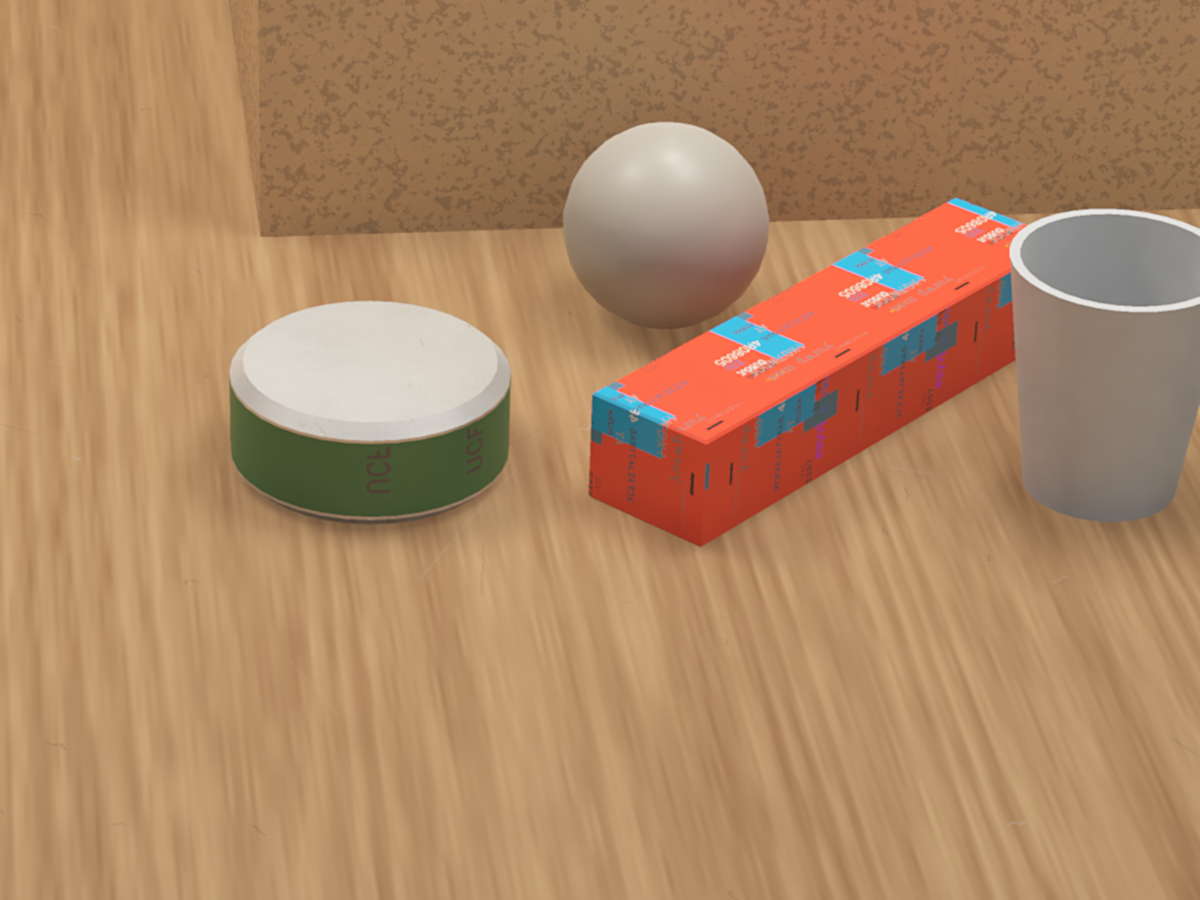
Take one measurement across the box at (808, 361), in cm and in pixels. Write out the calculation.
Actual size ≈ 5.7 cm
Endpoints: (773, 296), (858, 453)
Size in the image = sqrt((858 - 773)^2 + (453 - 296)^2) = 179 px
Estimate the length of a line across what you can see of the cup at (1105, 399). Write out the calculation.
Actual size ≈ 9.5 cm
Endpoints: (1105, 209), (1105, 521)
Size in the image = 521 - 209 = 312 px
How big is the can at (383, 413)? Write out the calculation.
Actual size ≈ 8.4 cm
Endpoints: (230, 413), (509, 413)
Size in the image = 509 - 230 = 279 px
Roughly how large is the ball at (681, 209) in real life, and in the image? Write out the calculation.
Actual size ≈ 6.6 cm
Endpoints: (593, 298), (738, 153)
Size in the image = sqrt((738 - 593)^2 + (298 - 153)^2) = 205 px
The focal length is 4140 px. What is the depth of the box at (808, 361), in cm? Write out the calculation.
Distance = focal length * actual size / size in the image = 4140 * 5.7 / 179 = 131.8 cm
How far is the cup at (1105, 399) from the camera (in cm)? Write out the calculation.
Distance = focal length * actual size / size in the image = 4140 * 9.5 / 312 = 126.1 cm
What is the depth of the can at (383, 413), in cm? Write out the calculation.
Distance = focal length * actual size / size in the image = 4140 * 8.4 / 279 = 124.6 cm
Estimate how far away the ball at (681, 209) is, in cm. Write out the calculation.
Distance = focal length * actual size / size in the image = 4140 * 6.6 / 205 = 133.3 cm
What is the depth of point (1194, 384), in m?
1.232
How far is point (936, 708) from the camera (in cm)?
115.8
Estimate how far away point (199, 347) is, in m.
1.329
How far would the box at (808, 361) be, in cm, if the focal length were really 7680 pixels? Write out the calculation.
Distance = focal length * actual size / size in the image = 7680 * 5.7 / 179 = 244.6 cm
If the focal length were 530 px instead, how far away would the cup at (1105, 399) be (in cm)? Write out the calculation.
Distance = focal length * actual size / size in the image = 530 * 9.5 / 312 = 16.1 cm
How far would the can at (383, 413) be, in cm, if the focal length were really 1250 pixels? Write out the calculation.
Distance = focal length * actual size / size in the image = 1250 * 8.4 / 279 = 37.6 cm
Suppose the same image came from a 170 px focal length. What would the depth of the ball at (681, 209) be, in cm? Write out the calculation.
Distance = focal length * actual size / size in the image = 170 * 6.6 / 205 = 5.5 cm
